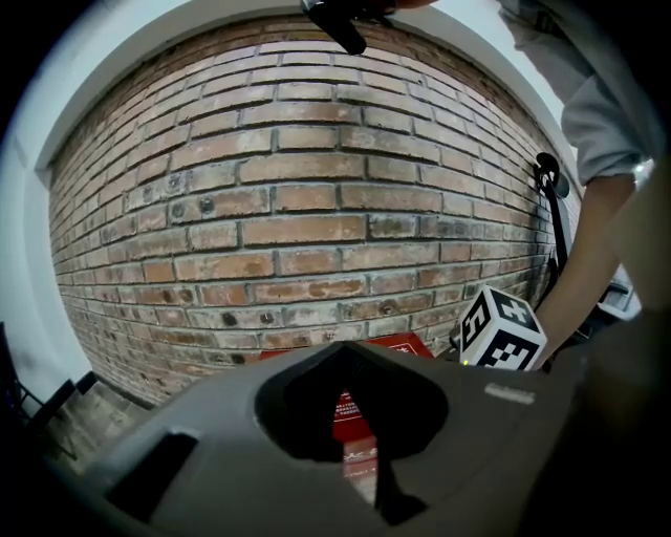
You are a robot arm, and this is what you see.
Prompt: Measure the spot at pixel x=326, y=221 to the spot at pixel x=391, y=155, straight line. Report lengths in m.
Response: about 0.193 m

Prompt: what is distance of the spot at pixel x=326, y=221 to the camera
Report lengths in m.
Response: about 0.287 m

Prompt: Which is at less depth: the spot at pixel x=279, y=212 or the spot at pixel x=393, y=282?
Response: the spot at pixel x=279, y=212

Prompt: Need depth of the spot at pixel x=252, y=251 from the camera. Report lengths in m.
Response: about 0.277 m

